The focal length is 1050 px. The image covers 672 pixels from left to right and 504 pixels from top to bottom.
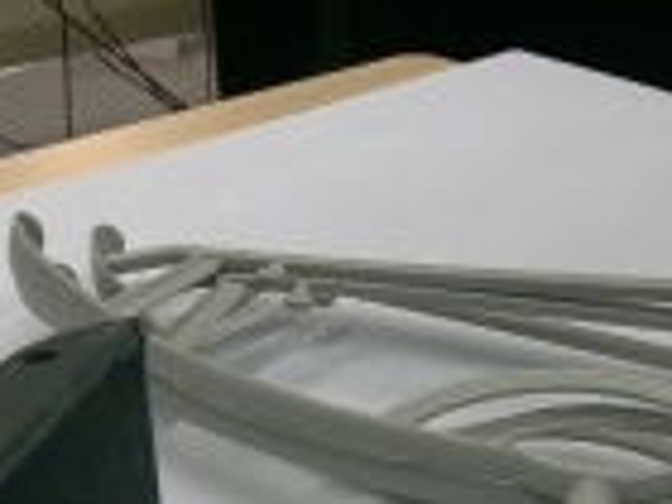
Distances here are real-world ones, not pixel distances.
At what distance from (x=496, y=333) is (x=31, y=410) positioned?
0.320 metres

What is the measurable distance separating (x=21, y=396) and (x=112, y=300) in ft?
1.009

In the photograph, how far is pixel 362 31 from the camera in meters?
1.575

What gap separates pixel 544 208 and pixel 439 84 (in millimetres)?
193

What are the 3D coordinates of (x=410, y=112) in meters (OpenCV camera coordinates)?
(0.046, -0.082, 0.619)

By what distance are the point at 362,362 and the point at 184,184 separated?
183 mm

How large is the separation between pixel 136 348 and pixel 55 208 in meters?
0.412

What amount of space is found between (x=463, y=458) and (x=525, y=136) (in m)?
0.329

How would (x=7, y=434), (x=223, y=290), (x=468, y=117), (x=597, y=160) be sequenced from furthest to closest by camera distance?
(x=468, y=117) > (x=597, y=160) > (x=223, y=290) > (x=7, y=434)

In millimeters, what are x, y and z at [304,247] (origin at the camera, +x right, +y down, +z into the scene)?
(-12, -2, 460)

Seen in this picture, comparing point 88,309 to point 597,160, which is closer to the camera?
point 88,309

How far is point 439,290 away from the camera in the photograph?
1.238 feet

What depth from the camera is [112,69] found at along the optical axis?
1.966 metres

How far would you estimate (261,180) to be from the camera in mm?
527

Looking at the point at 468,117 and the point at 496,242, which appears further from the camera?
the point at 468,117

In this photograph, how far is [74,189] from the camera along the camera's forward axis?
520 millimetres

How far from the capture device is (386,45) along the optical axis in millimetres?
1594

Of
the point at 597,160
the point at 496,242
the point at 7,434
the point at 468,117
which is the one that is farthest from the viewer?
the point at 468,117

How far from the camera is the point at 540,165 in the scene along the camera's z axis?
21.32 inches

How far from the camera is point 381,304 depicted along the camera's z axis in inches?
16.28

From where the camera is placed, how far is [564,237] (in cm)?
46.4

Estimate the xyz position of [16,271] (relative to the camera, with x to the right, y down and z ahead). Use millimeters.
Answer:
(-112, 7, 389)
